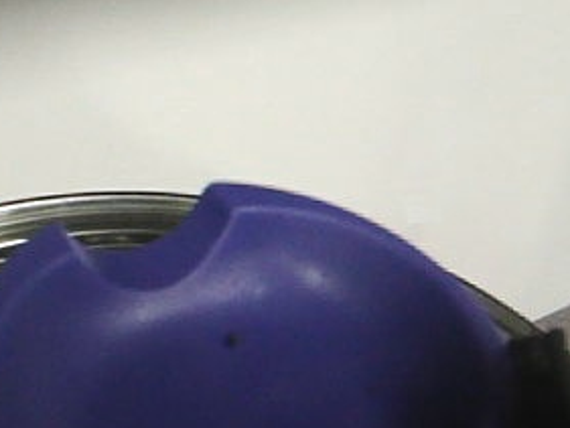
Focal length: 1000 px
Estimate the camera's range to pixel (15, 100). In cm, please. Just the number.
36.5
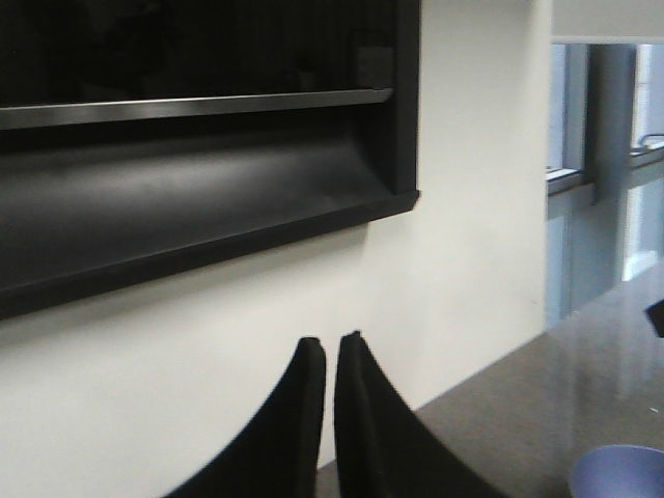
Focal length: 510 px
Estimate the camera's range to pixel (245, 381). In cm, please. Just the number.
52.6
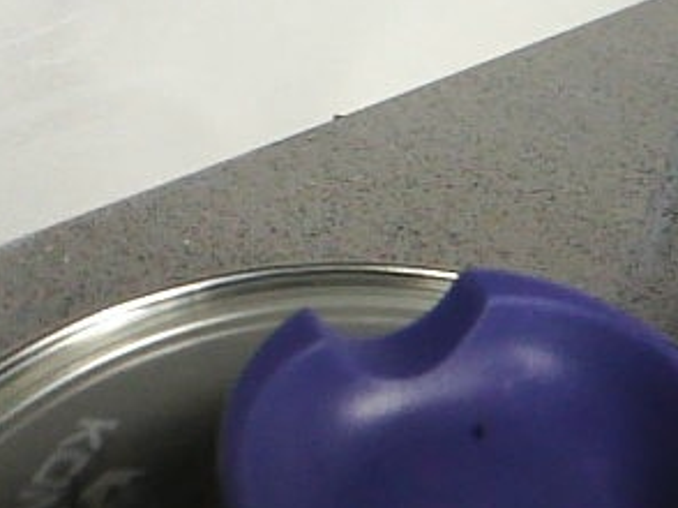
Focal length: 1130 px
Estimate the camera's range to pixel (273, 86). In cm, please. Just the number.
48.6
